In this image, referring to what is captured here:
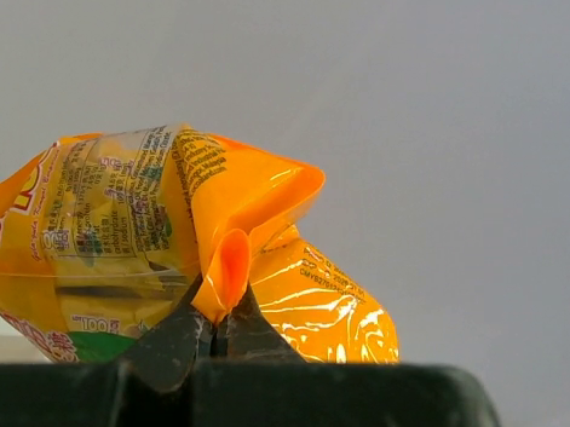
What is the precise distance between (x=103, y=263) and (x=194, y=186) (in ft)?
0.141

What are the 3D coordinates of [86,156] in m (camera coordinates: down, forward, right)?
(-0.020, 0.164, -0.071)

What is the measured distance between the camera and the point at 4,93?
0.553 m

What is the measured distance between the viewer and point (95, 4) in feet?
1.607

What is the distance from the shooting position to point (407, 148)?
0.615 m

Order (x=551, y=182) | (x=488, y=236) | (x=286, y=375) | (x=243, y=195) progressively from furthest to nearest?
(x=488, y=236) > (x=551, y=182) > (x=243, y=195) > (x=286, y=375)

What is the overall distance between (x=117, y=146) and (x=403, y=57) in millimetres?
449

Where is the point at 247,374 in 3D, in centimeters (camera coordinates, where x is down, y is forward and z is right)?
(1.1, 3.3, -0.3)

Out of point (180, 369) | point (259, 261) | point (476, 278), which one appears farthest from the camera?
point (476, 278)

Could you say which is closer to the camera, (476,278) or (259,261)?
(259,261)

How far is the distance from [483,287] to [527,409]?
1.360ft

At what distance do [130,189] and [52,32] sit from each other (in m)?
0.455

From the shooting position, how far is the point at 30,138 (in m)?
0.597

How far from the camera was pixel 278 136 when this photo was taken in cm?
59.9

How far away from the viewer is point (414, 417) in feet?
0.105

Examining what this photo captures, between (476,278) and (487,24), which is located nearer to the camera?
(487,24)

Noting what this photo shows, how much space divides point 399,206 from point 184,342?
0.609 m

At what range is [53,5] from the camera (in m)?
0.489

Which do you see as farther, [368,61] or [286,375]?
[368,61]

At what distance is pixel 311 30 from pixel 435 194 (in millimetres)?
279

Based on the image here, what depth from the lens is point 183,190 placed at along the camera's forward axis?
0.469ft

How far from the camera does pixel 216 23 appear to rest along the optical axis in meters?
0.509

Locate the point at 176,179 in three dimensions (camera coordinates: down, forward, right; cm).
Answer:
(-1.0, 14.5, -3.4)
